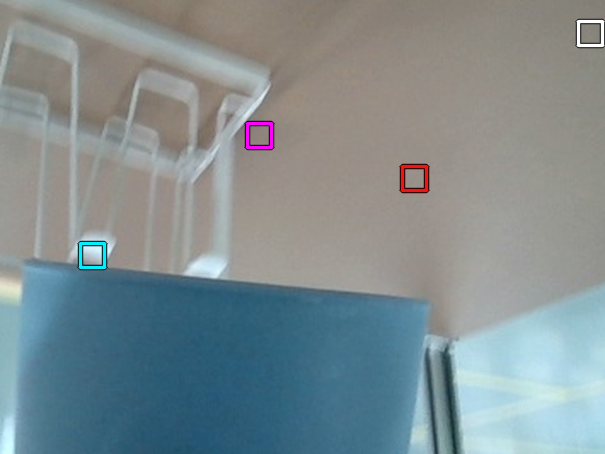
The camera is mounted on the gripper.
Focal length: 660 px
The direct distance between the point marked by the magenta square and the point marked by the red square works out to sixteen centimetres.
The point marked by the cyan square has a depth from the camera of thirty-nine centimetres.
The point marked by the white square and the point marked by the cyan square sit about thirty-six centimetres from each other.
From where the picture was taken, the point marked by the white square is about forty-seven centimetres away.
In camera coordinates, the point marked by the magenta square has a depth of fifty-five centimetres.
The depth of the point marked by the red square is sixty-two centimetres.
